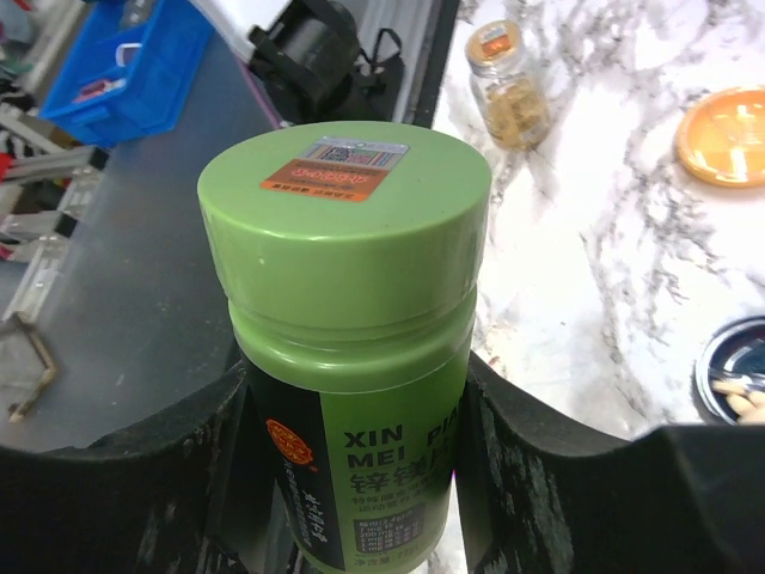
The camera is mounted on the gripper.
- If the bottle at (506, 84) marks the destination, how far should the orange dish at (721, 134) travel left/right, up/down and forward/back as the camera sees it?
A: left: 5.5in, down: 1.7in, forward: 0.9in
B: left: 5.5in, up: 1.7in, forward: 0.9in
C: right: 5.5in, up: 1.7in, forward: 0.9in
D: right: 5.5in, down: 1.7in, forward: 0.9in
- B
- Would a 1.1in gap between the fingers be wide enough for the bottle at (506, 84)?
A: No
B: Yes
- A
